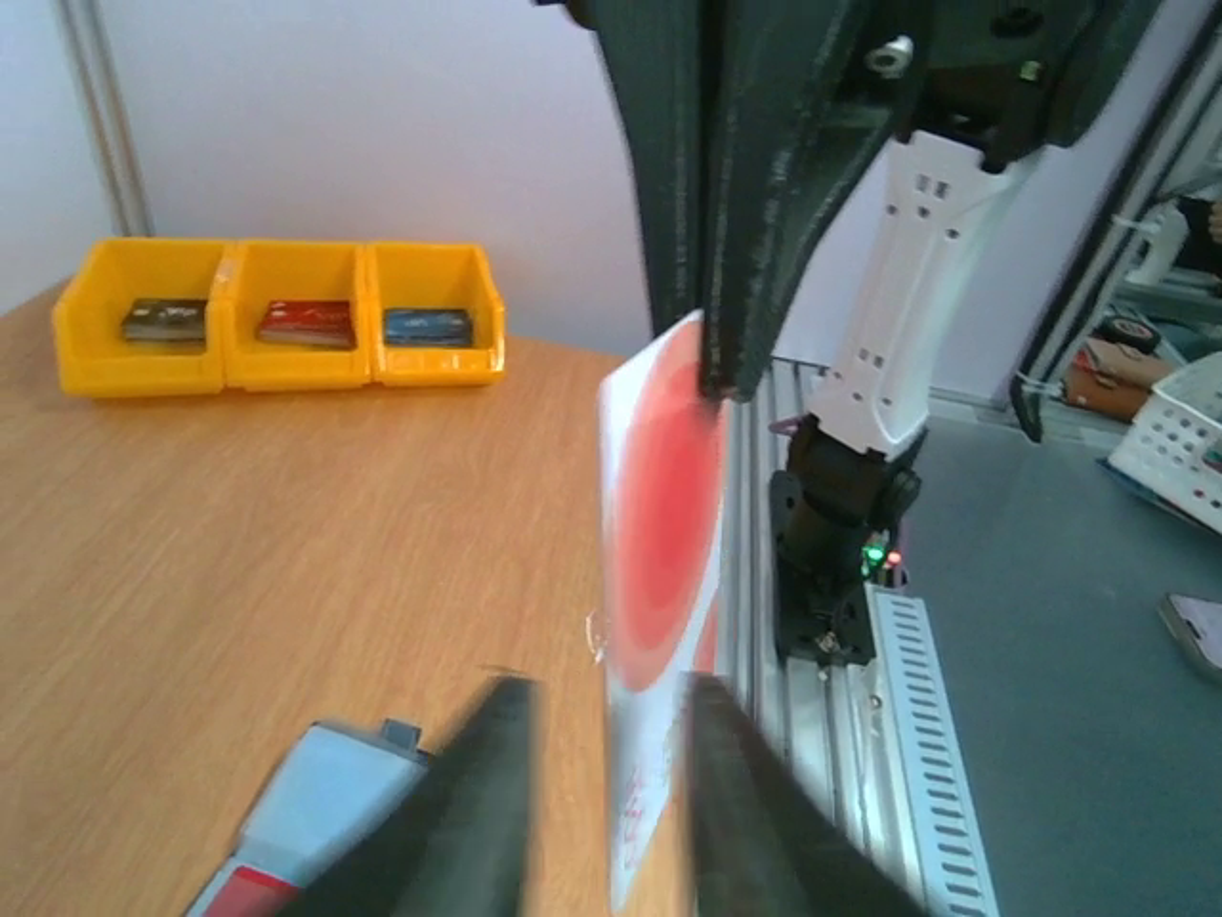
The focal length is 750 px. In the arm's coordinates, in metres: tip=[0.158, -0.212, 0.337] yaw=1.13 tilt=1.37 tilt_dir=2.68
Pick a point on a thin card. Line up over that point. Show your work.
Thin card: at (659, 430)
Spot straight below the gripper: (602, 752)
Offset right in the image ≈ 0.003 m
Offset up in the image ≈ 0.026 m
Image right, in the arm's axes = (cos(yaw), sin(yaw)) = (cos(1.13), sin(1.13)) = (0.427, 0.904)
Image up, in the arm's axes = (-sin(yaw), cos(yaw)) = (-0.904, 0.427)
Move = offset right * image right + offset up * image up = 0.003 * (0.427, 0.904) + 0.026 * (-0.904, 0.427) = (-0.022, 0.014) m
Goal = tip + move = (0.158, -0.212) + (-0.022, 0.014) = (0.136, -0.198) m
Distance to move = sqrt((-0.022)^2 + 0.014^2) = 0.026 m
Lined up already (within 0.02 m)? 0.026 >= 0.02, so no
